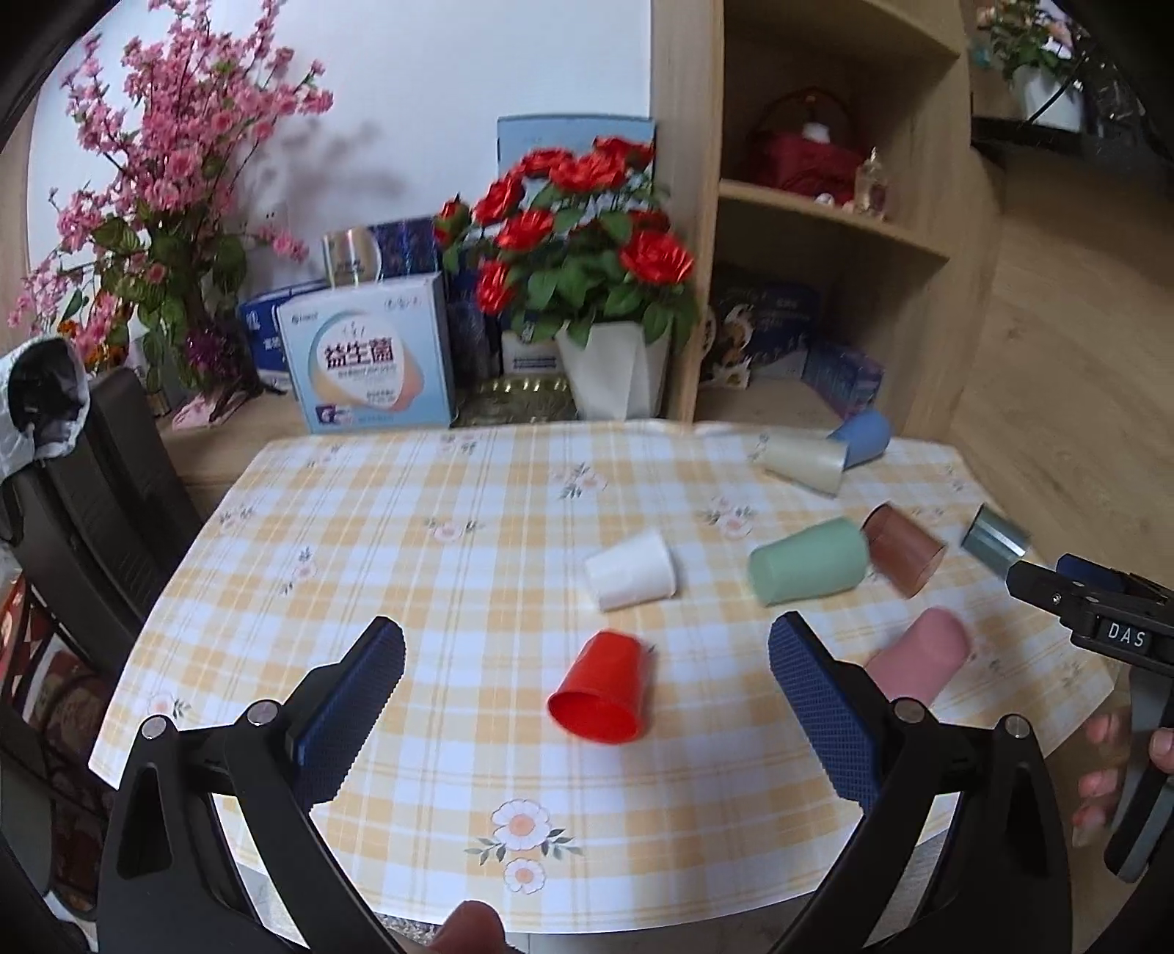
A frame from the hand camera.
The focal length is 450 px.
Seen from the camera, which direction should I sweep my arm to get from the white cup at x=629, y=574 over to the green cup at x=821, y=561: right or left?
right
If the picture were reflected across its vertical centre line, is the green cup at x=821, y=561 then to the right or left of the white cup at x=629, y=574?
left
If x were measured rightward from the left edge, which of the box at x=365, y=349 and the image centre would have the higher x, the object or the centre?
the centre
